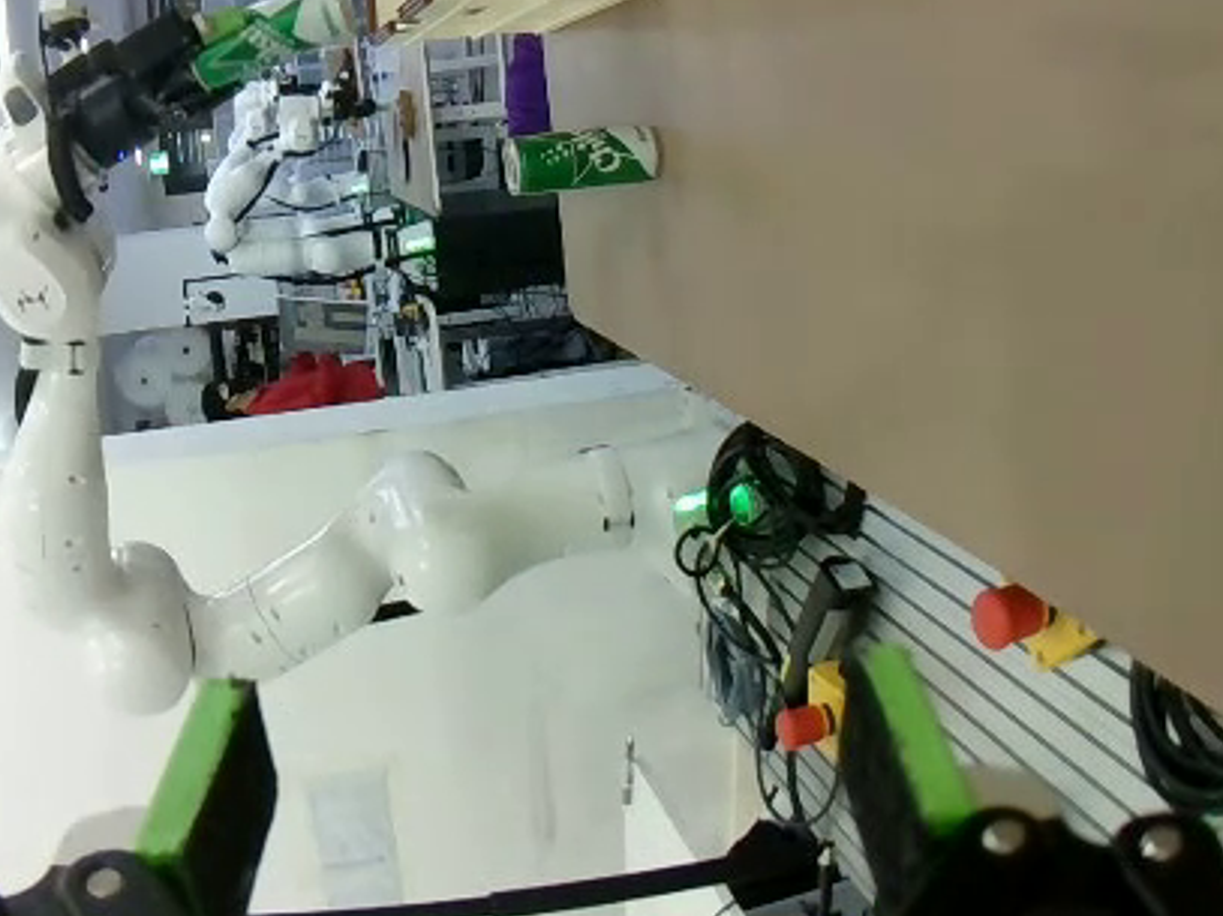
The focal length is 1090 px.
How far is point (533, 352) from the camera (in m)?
4.41
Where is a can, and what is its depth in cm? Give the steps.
Position in the image: (596, 154)
Edges: (503, 167), (655, 152)
Size in the image = √((655 − 503)² + (167 − 152)²) = 153 px
Physical size ≈ 13.6 cm
Depth = focal length × physical size / size in the image = 1090 × 13.6 / 153 = 96.9 cm
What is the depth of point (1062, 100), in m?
0.44
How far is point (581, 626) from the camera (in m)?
2.25
